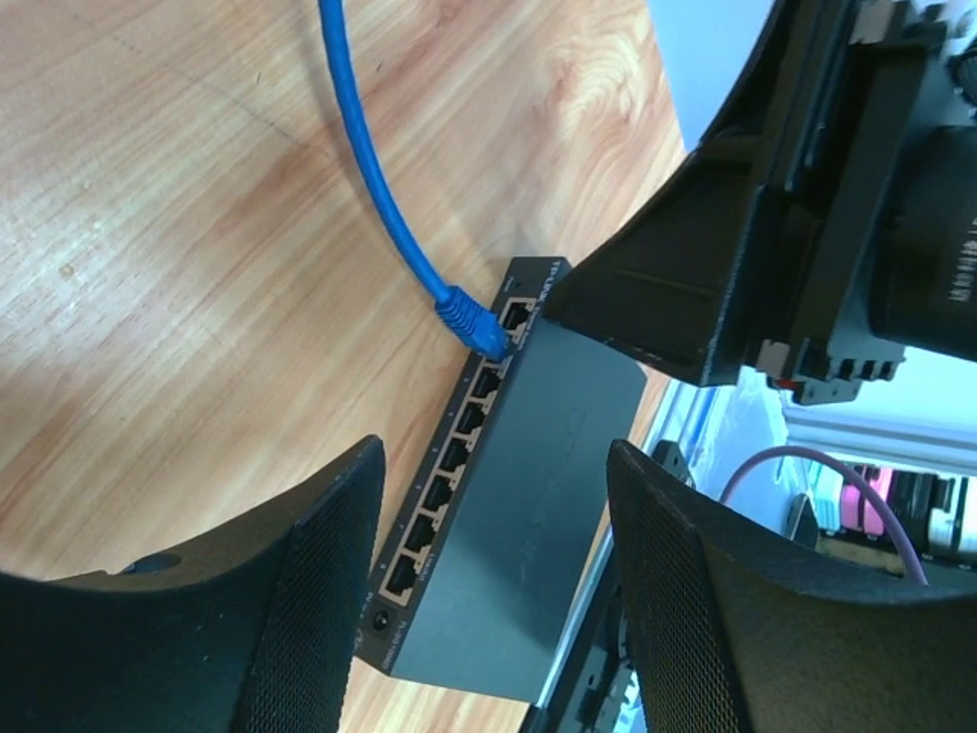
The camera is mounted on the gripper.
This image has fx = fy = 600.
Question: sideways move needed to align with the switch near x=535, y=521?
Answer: 0.6 in to the right.

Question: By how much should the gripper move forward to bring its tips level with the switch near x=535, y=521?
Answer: 1.1 in.

